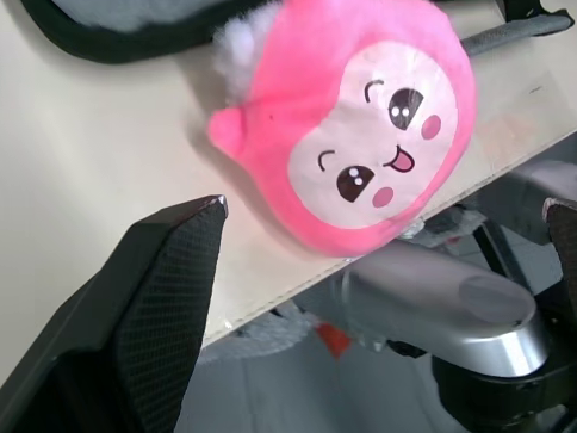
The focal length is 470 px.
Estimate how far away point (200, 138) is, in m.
0.159
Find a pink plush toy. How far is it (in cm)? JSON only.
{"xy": [352, 118], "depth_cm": 14.6}
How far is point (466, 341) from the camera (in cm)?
36.5
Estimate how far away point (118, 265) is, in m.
0.068
